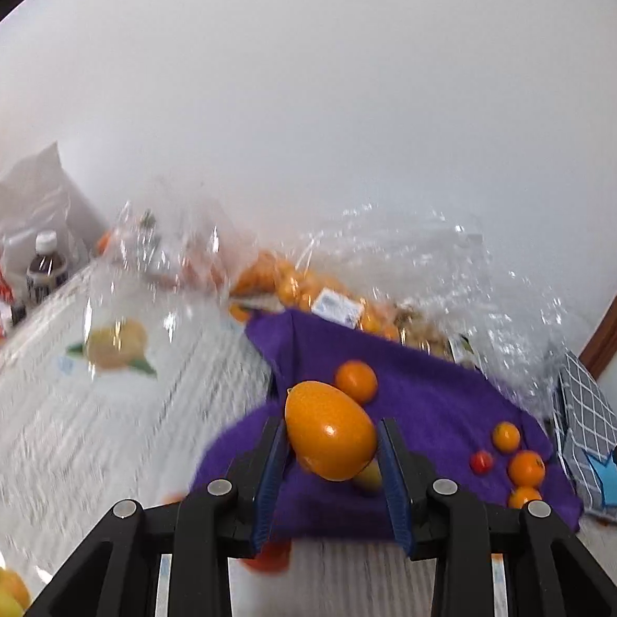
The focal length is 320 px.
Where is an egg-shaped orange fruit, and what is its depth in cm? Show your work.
Location: (354, 376)
Edges: (339, 366), (375, 393)
Size in pixels = √((375 − 339)² + (393 − 366)²) = 45 px
Physical size ≈ 4.1 cm
Distance = focal length × physical size ÷ size in pixels = 320 × 4.1 ÷ 45 = 29.2 cm
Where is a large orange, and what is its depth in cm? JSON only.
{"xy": [331, 435], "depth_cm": 10.9}
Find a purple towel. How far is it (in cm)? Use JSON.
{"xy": [447, 409], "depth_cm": 33.9}
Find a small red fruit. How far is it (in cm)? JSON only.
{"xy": [479, 461], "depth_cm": 27.0}
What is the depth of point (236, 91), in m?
0.331
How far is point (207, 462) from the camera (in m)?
0.169
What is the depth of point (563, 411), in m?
0.395
